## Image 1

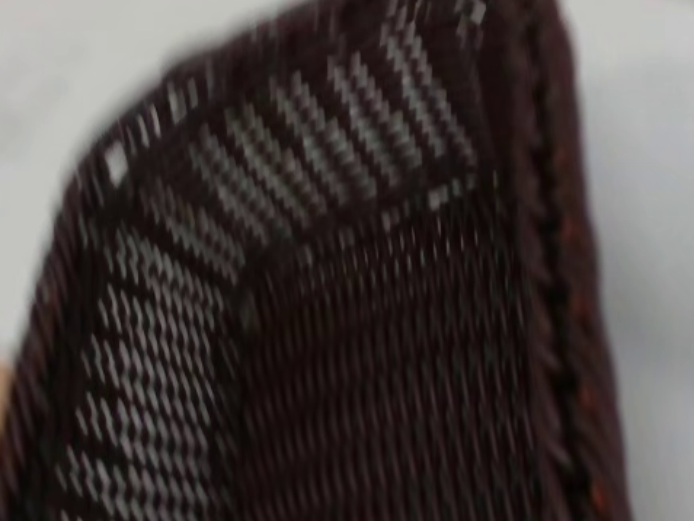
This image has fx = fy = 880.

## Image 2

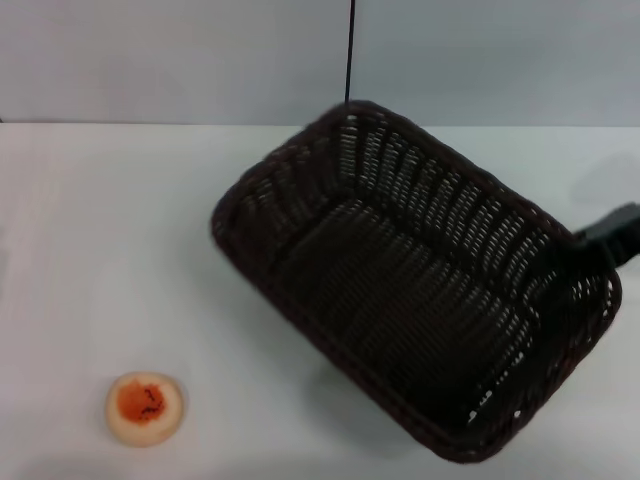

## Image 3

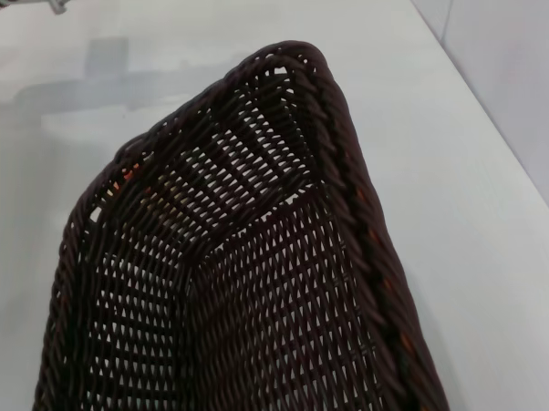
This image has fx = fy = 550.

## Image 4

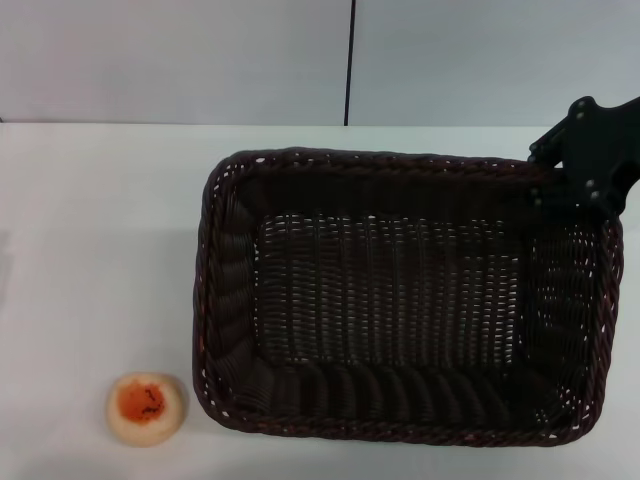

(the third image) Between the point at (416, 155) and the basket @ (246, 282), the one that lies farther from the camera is the point at (416, 155).
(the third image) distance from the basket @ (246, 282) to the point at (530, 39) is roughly 11.7 inches
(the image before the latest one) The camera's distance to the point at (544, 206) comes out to 18.0 inches.
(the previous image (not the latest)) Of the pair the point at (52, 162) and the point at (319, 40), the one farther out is the point at (319, 40).
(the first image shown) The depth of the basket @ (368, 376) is 13.8 inches.
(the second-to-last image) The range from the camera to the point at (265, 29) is 26.2 inches.
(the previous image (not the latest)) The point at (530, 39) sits 17.4 inches from the camera.
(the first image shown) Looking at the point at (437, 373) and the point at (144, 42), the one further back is the point at (144, 42).
